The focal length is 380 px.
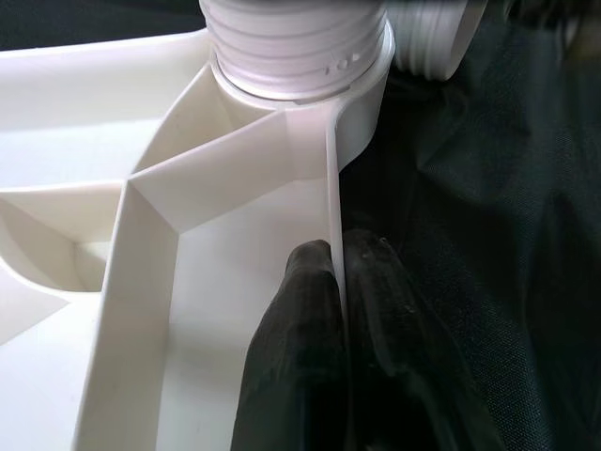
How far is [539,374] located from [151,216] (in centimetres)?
12.3

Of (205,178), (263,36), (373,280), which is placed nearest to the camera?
(373,280)

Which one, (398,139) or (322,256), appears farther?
(398,139)

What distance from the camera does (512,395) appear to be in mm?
102

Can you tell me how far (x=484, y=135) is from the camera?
140mm

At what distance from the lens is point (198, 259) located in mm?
132

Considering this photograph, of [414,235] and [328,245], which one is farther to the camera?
[414,235]

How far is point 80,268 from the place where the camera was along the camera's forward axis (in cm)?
14.0

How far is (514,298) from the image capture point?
4.45 inches

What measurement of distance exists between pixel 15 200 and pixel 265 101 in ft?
0.29

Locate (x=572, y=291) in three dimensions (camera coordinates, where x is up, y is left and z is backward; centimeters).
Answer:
(-2.0, -7.9, -11.2)

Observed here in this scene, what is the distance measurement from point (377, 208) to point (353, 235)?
4.8 cm

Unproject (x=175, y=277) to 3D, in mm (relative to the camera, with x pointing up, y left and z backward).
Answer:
(-18, 44, -130)

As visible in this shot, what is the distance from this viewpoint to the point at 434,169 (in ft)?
0.45

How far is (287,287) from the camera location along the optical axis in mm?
70

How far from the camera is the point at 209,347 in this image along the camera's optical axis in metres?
0.12

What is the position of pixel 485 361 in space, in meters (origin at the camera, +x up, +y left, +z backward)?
(-0.038, -0.050, -0.106)

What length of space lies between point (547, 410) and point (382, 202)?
74mm

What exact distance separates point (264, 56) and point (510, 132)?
0.10 m

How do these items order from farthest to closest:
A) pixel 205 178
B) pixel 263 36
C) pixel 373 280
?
1. pixel 205 178
2. pixel 263 36
3. pixel 373 280

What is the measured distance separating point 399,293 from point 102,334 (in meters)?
0.07

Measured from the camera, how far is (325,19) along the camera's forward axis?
0.288 ft

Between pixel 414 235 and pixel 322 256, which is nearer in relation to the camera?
pixel 322 256
